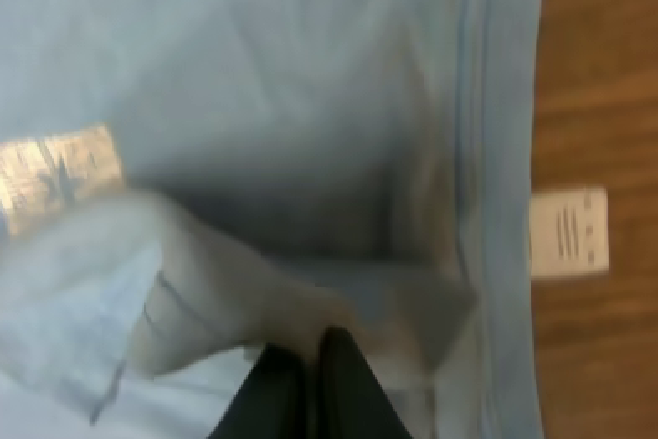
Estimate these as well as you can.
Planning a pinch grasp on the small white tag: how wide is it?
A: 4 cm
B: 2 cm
B: 2 cm
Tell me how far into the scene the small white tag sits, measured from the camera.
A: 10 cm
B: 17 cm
B: 17 cm
